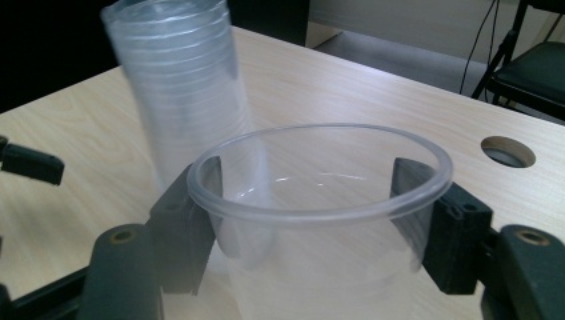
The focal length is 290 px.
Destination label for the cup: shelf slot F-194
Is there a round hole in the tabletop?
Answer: Yes, on the right side.
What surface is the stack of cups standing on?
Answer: It is standing on a light wood-look tabletop.
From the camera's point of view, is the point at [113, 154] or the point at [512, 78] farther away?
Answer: The point at [512, 78]
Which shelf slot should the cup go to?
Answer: The cup should go to shelf slot F-194.
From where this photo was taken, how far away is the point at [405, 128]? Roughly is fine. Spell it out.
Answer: Thirteen inches
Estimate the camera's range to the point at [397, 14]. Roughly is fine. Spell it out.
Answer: Fifty-four inches
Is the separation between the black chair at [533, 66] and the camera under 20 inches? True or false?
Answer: False
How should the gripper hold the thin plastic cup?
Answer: Gently, so it doesn't get crushed.
